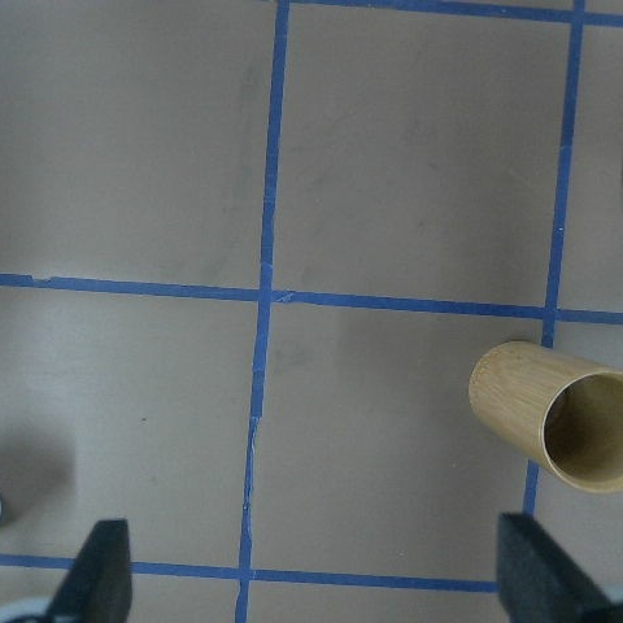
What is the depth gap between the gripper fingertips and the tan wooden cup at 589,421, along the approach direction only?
The tan wooden cup at 589,421 is 28.9cm ahead.
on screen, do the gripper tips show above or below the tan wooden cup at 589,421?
In the photo, the gripper tips are below the tan wooden cup at 589,421.
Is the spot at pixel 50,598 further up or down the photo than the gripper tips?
In the photo, the spot at pixel 50,598 appears further down.
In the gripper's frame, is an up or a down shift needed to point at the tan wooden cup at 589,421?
Move down.
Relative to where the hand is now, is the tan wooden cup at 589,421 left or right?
Right for the tan wooden cup at 589,421.
